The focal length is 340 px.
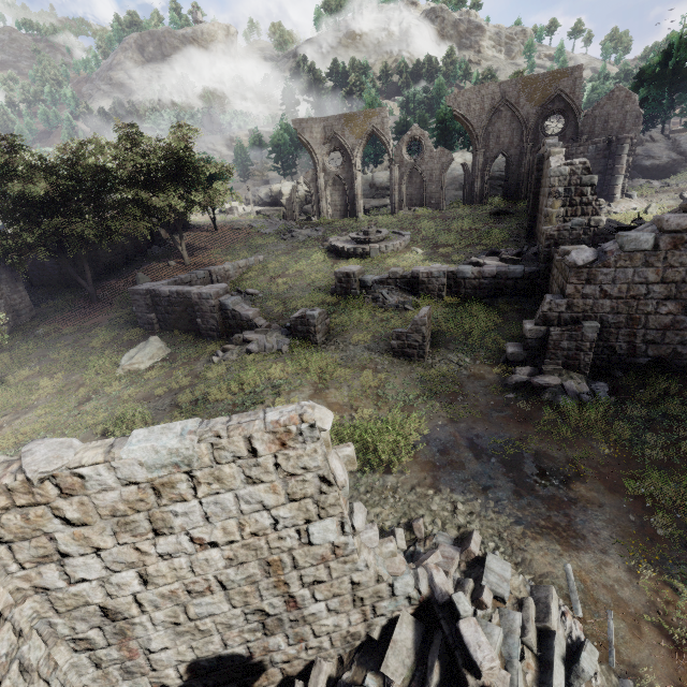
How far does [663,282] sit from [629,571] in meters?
7.96

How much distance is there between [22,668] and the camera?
3.84 meters

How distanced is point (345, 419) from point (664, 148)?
49303mm

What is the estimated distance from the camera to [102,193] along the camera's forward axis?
71.9 ft

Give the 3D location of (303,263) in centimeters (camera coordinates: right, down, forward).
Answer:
(-294, -583, 2506)

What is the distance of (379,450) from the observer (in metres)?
9.63

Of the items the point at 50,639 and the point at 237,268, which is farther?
the point at 237,268

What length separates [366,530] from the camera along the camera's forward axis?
538 cm

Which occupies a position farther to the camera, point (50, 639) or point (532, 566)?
point (532, 566)

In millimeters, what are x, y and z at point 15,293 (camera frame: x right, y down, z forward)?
(-20571, -3131, 21547)

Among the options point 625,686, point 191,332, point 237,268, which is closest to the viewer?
point 625,686

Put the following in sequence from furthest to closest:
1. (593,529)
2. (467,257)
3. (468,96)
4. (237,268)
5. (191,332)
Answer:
(468,96) > (237,268) > (467,257) > (191,332) > (593,529)

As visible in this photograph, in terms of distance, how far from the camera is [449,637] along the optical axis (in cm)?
525

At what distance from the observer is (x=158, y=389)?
546 inches

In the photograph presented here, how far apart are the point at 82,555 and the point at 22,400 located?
47.8 feet

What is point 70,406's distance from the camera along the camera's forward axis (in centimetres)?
1389

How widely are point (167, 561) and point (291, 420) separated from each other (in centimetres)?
243

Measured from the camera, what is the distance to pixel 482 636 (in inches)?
197

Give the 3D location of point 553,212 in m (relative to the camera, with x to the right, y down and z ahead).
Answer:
(10.62, -6.66, 17.39)

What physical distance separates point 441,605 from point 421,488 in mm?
3160

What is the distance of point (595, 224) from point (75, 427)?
24.8 meters

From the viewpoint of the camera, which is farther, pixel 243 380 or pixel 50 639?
pixel 243 380

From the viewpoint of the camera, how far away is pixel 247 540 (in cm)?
445
